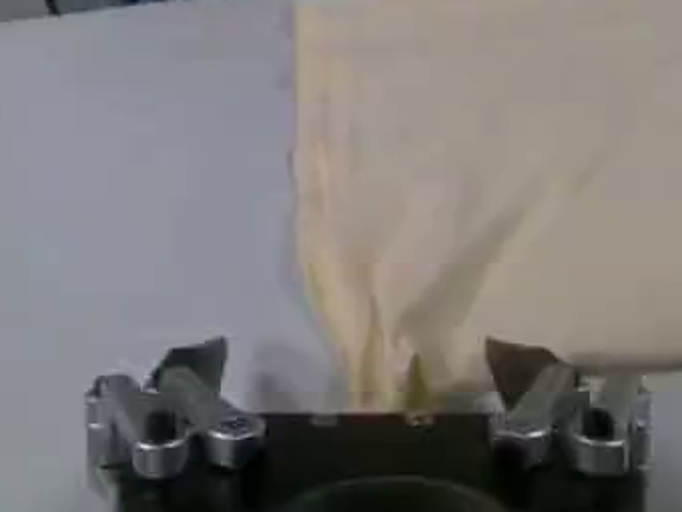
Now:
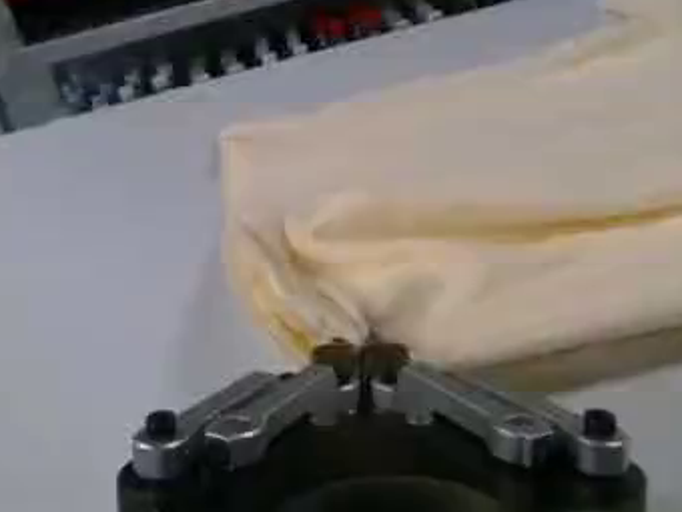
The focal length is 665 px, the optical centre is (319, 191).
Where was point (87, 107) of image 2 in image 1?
[136, 1]
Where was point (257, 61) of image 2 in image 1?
out of view
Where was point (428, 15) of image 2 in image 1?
out of view
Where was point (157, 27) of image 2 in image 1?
out of view
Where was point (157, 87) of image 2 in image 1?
out of view
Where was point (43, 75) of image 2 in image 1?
out of view
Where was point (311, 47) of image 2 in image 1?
out of view
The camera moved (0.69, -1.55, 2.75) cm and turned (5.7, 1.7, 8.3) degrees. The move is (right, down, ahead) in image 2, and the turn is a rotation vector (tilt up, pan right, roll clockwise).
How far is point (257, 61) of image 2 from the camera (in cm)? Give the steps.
Match in image 1: out of view, so can't triangulate
Estimated depth ≈ 140.8 cm
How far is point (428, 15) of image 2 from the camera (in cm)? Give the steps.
Match in image 1: out of view, so can't triangulate
Estimated depth ≈ 141.3 cm
